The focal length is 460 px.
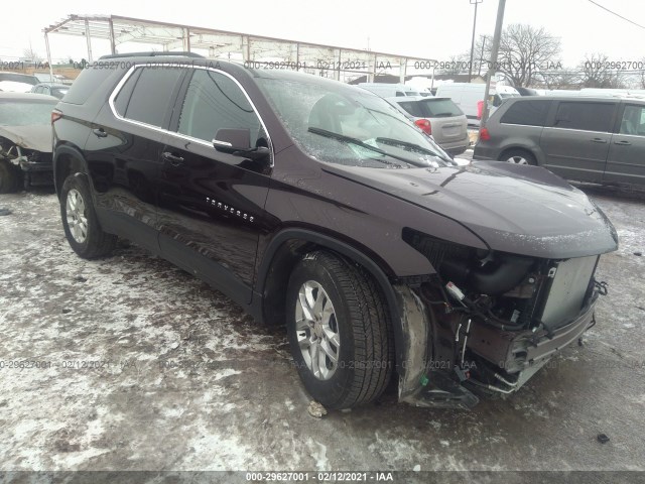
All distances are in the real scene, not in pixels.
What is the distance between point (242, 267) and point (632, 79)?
56.7 meters

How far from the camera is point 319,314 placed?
246 centimetres

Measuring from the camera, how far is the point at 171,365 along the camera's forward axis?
2859mm

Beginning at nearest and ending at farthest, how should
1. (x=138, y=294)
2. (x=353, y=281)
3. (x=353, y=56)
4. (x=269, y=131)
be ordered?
1. (x=353, y=281)
2. (x=269, y=131)
3. (x=138, y=294)
4. (x=353, y=56)

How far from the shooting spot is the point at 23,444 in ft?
7.20

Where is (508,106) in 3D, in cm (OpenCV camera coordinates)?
(355, -258, 887)

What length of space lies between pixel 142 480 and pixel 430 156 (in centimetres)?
250

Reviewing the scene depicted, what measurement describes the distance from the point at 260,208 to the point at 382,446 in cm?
140

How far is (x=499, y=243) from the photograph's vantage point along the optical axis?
6.40 feet

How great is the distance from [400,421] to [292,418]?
0.57m

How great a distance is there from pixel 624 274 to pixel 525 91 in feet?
62.5

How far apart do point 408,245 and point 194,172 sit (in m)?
1.60

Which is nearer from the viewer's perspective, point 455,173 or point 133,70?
point 455,173

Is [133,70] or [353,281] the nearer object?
[353,281]

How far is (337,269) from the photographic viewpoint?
2285mm

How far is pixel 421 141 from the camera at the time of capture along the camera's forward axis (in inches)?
136

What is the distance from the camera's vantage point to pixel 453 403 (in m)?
2.21

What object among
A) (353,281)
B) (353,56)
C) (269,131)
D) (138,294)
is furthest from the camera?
(353,56)

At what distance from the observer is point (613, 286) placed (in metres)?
4.27

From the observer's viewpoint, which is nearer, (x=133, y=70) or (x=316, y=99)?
(x=316, y=99)

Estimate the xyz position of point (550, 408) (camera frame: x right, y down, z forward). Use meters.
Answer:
(1.29, 0.94, 2.63)

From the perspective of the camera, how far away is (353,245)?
2.21m

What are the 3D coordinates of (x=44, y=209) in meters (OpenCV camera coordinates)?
(-3.77, -0.44, 6.31)
